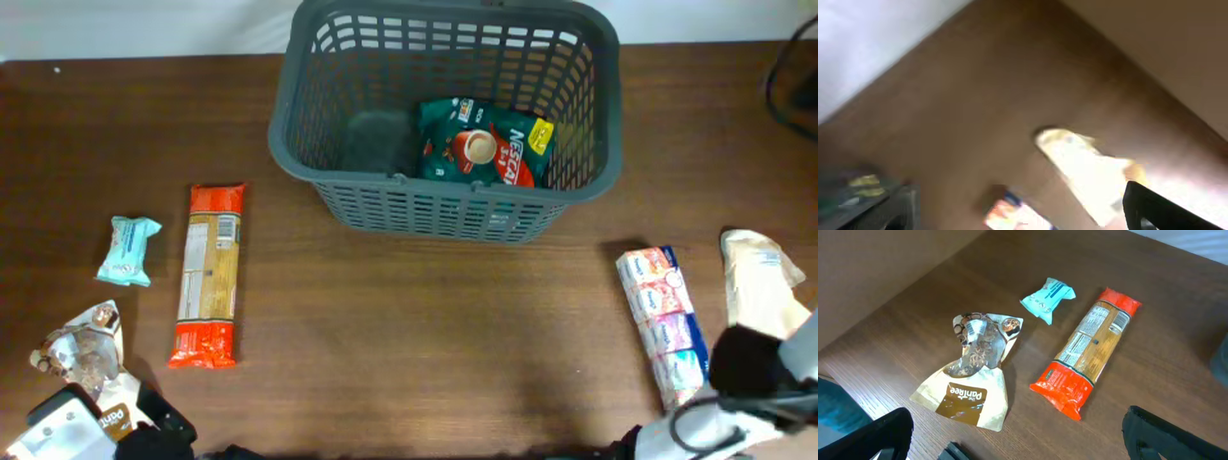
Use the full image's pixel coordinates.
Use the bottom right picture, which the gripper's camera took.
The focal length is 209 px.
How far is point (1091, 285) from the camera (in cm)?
51.7
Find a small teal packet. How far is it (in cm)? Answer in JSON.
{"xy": [1047, 297], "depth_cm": 43.7}
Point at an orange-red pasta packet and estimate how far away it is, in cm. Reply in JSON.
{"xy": [1090, 348], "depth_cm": 38.9}
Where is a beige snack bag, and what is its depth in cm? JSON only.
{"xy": [975, 380], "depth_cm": 35.9}
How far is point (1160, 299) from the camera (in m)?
0.492
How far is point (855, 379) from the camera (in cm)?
39.3
